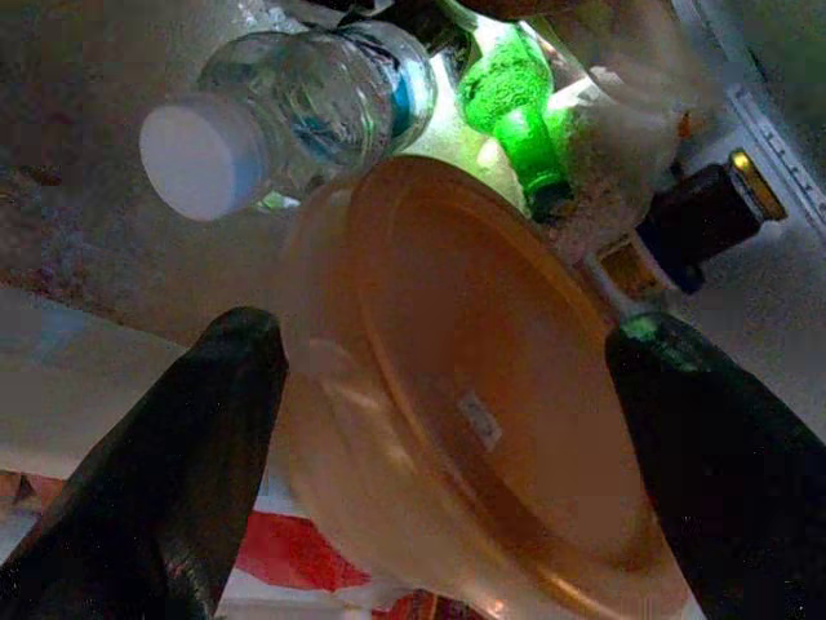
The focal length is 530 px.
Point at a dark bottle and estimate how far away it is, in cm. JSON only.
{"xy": [702, 212], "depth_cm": 39.8}
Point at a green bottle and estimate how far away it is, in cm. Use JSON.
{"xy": [510, 97], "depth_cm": 32.8}
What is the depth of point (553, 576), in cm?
9.8
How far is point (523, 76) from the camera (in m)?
0.323
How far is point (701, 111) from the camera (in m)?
0.344
